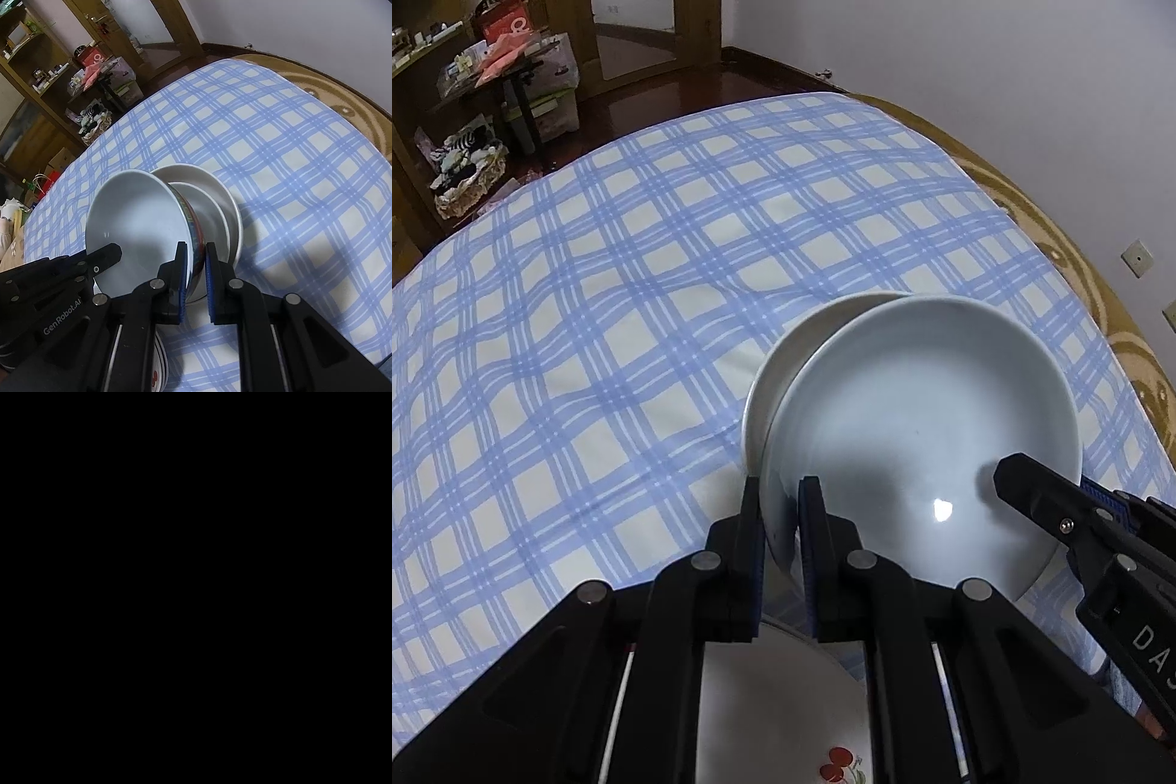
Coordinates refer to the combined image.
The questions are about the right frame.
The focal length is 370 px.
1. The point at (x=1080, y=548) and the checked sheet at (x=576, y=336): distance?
around 28.1 cm
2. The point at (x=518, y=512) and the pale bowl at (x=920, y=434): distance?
around 22.6 cm
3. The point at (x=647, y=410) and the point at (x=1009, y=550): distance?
around 20.0 cm
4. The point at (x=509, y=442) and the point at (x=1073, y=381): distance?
around 41.3 cm
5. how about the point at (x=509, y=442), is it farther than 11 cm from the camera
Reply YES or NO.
YES
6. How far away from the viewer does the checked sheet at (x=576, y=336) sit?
around 21.9 cm
